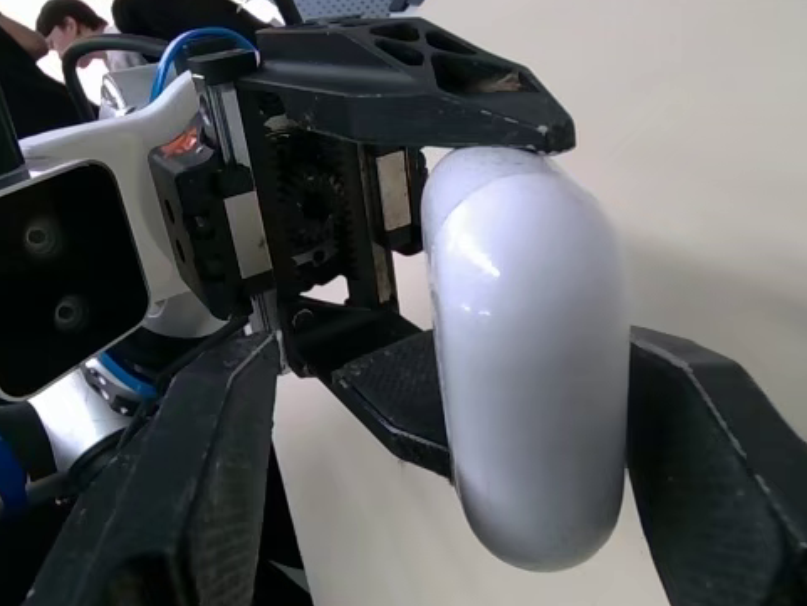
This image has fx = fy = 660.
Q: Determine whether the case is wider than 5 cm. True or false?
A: False
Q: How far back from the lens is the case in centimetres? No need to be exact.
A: Approx. 7 cm
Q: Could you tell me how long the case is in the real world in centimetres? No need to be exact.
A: Approx. 5 cm
